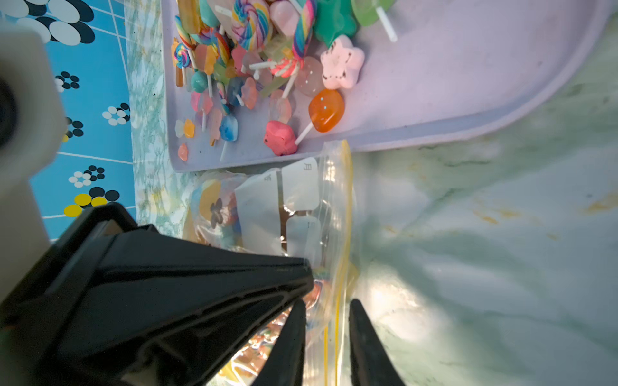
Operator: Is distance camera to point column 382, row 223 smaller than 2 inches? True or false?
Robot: False.
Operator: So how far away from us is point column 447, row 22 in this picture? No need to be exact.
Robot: 4 inches.
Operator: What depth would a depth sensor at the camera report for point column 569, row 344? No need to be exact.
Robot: 3 inches.
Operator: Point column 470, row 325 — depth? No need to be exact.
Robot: 4 inches.
